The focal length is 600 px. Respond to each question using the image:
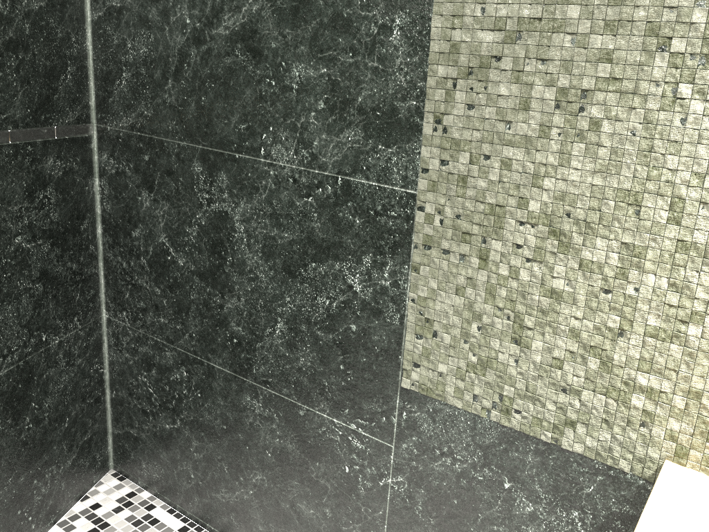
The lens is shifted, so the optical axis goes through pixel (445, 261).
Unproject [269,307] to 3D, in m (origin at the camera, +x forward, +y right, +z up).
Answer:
(1.41, -0.41, -0.11)

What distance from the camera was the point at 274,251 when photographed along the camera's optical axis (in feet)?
4.48

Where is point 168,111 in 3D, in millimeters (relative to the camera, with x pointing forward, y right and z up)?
(1461, -668, 361)

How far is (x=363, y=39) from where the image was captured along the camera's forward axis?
3.74 ft

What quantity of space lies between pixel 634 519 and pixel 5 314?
1.42 m

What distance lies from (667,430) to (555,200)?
0.41m

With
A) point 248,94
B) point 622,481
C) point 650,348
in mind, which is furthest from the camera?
point 248,94

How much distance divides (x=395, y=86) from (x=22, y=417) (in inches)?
48.9

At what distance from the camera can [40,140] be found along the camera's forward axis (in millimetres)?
1438

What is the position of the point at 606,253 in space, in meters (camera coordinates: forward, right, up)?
(0.97, 0.26, 0.01)

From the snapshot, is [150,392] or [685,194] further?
[150,392]

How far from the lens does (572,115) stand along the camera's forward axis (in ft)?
3.17

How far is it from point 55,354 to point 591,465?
1.39m

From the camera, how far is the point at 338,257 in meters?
1.27

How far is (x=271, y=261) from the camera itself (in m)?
1.38

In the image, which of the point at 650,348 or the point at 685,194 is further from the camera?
the point at 650,348

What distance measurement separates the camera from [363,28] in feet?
3.72

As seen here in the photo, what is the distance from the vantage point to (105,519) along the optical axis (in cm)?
171

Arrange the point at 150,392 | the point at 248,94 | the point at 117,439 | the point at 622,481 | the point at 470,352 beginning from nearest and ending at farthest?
the point at 622,481, the point at 470,352, the point at 248,94, the point at 150,392, the point at 117,439

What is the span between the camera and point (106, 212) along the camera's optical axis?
1671mm

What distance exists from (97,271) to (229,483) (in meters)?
0.71

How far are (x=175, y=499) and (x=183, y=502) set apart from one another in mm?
39
